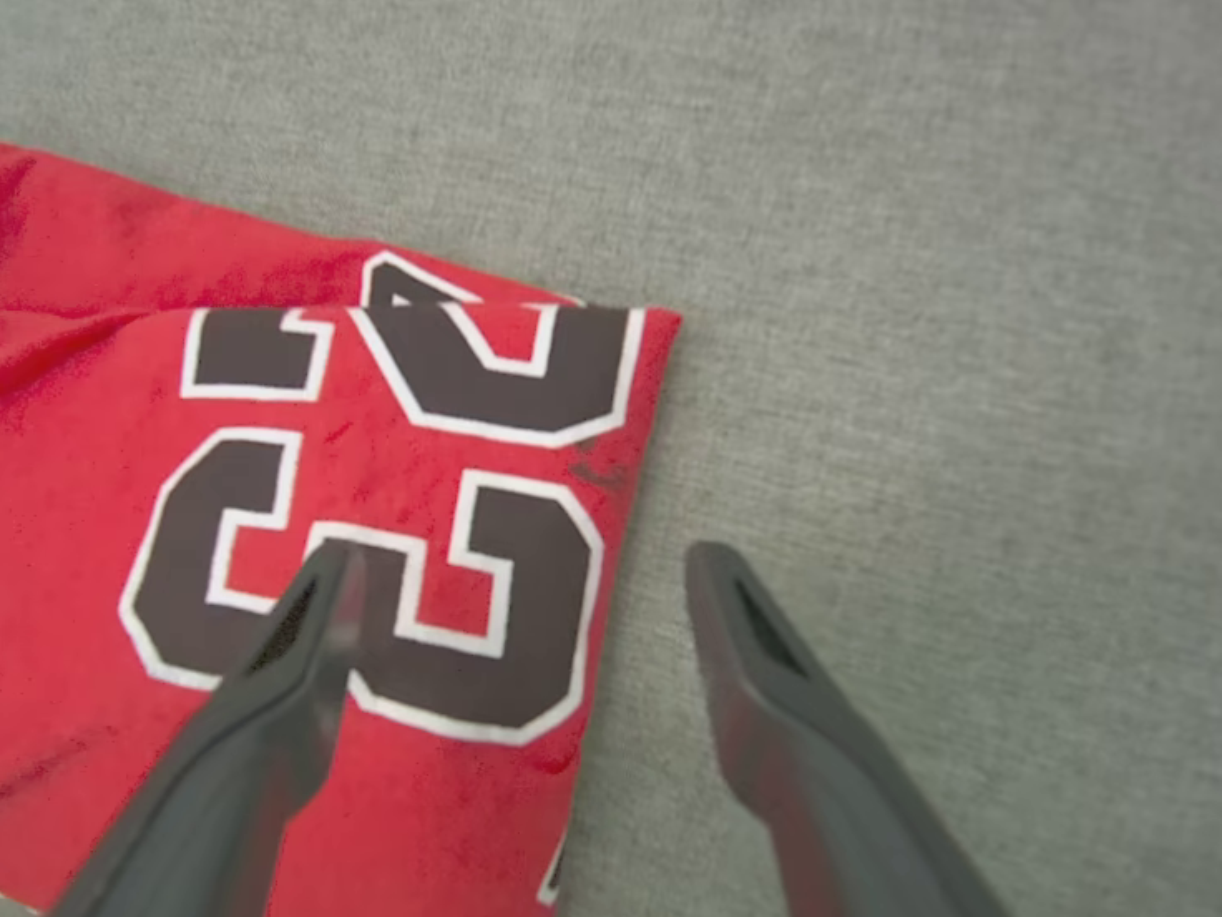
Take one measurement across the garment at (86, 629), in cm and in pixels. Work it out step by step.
True size ≈ 14.5 cm
Edges: (18, 901), (195, 202)
Size in the image = √((195 - 18)² + (901 - 202)²) = 721 px
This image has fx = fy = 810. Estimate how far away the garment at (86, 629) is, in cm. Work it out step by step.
Distance = focal length × true size / size in the image = 810 × 14.5 / 721 = 16.3 cm
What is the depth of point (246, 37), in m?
0.195
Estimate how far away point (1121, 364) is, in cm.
13.7
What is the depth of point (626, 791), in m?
0.153
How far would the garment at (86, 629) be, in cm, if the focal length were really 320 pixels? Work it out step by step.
Distance = focal length × true size / size in the image = 320 × 14.5 / 721 = 6.4 cm
